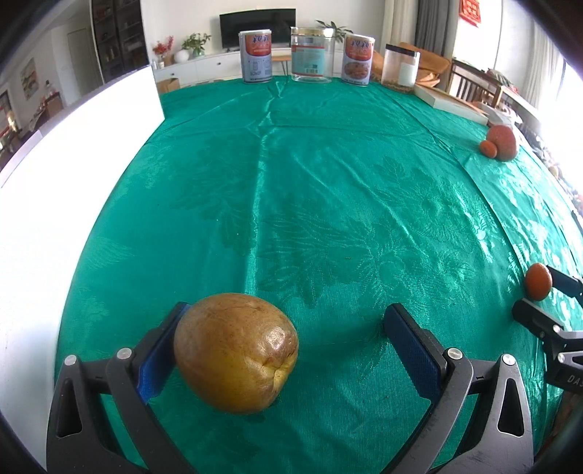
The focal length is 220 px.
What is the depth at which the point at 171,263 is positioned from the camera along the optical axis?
129 mm

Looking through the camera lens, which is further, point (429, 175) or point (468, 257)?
point (429, 175)

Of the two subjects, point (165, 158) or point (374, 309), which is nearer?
point (374, 309)

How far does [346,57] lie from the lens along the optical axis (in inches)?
13.38

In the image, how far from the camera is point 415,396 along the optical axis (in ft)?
0.27

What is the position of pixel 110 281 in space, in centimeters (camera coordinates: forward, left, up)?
(12.0, 12.5, -2.8)

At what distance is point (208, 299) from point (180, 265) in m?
0.06

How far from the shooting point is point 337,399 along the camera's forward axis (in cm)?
8.5

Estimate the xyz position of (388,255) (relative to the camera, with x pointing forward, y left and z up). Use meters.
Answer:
(0.133, -0.063, -0.009)

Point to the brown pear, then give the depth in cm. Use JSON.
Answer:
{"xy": [236, 353], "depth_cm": 6.2}

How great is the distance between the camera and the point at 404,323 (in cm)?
8.6

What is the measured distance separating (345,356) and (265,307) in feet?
0.17

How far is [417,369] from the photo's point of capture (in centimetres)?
6.9

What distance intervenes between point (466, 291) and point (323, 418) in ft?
0.40

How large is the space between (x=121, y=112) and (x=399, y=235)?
0.31m

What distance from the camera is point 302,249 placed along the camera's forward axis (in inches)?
5.37

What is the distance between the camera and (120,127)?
18.1 cm

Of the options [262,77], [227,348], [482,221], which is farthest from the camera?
[262,77]
